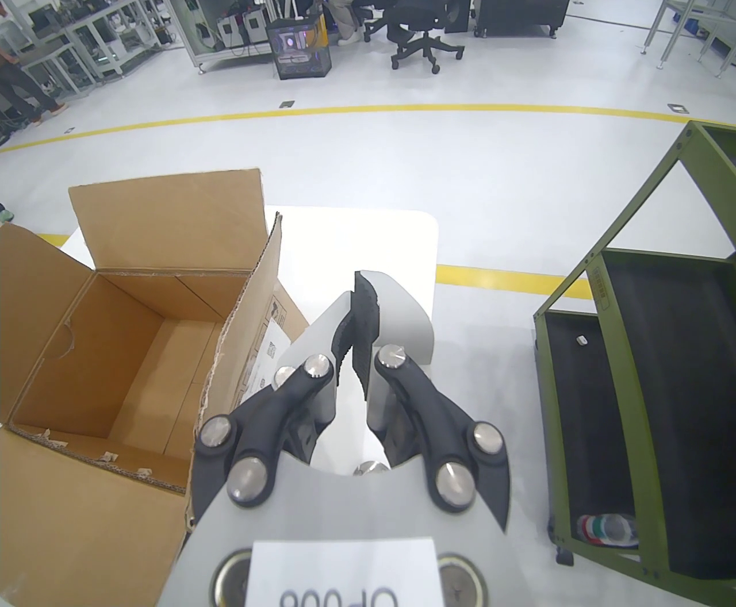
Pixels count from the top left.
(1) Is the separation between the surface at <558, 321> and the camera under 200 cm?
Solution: yep
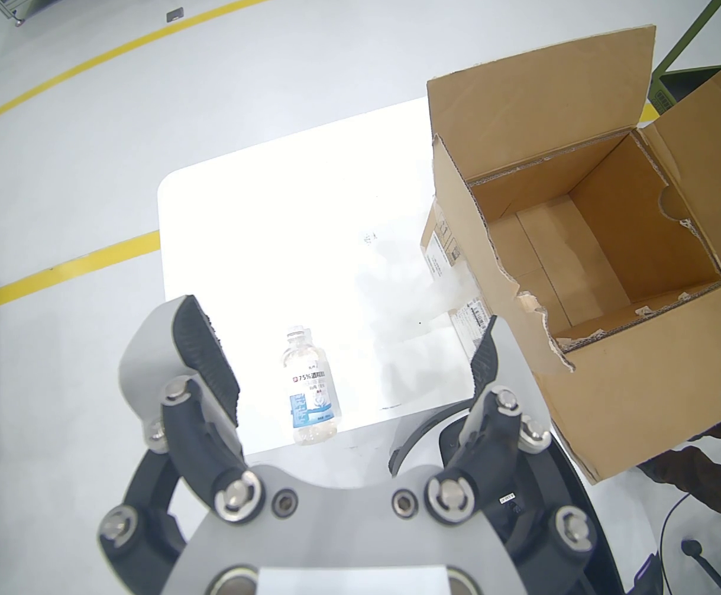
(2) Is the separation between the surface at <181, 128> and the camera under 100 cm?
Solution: yep
